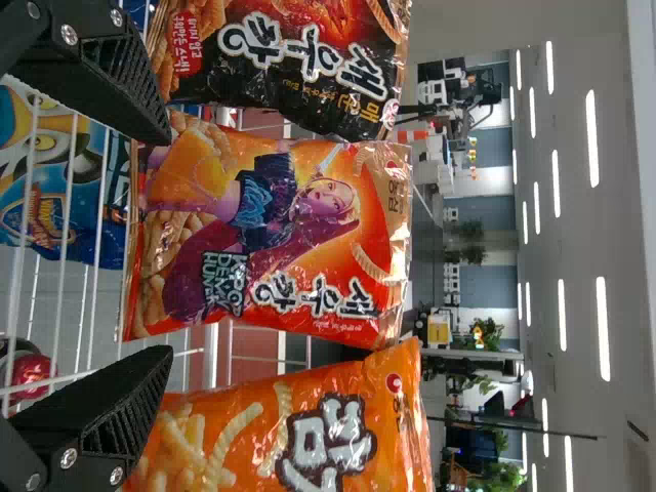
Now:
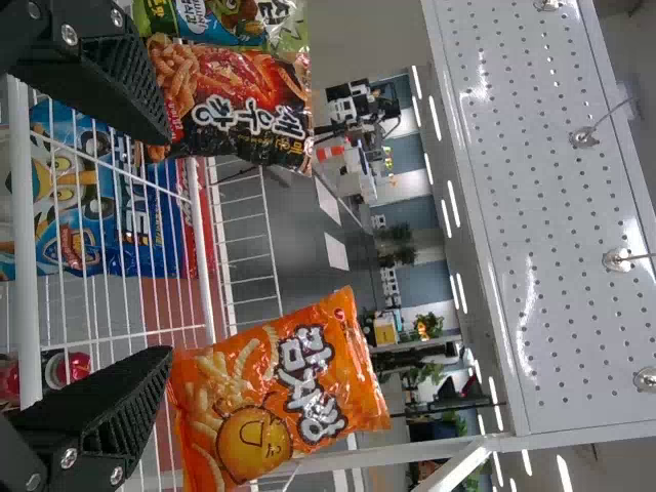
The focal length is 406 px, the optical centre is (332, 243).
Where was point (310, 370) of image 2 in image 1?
[333, 471]
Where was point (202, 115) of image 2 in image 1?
[233, 40]
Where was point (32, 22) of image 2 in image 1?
on the gripper
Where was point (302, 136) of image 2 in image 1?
[383, 96]
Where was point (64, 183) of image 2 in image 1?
[46, 128]
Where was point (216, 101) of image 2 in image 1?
[258, 22]
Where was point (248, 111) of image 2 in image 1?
[304, 43]
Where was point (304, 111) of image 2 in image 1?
[393, 59]
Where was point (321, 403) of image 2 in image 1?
out of view
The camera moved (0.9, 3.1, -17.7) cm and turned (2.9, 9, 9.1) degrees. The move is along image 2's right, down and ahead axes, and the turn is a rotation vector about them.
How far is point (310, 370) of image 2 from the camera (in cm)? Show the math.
Match in image 1: (333, 471)
Lens distortion: small
Corrected for the turn = (333, 471) rotated by (-2.9, -9, -9.1) degrees = (307, 502)
Shift in y = 502 − 370 = 132 px
Pixels from centre = 502 − 243 = 259 px
Depth = (focal length × move down − pixels from centre × move ahead) / shift = (406 × 3.1 − 259 × (-17.7)) / 132 = (1258.6 − (-4584.3)) / 132 = 5842.9 / 132 = 44.3 cm
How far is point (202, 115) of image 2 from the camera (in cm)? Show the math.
Match in image 1: (233, 40)
Lens distortion: small
Corrected for the turn = (233, 40) rotated by (-2.9, -9, -9.1) degrees = (134, 78)
Shift in x = 134 − 202 = -68 px
Pixels from centre = 134 − 332 = -198 px
Depth = (focal length × move right − pixels from centre × move ahead) / shift = (406 × 0.9 − (-198) × (-17.7)) / (-68) = (365.4 − 3504.6) / (-68) = -3139.2 / (-68) = 46.2 cm
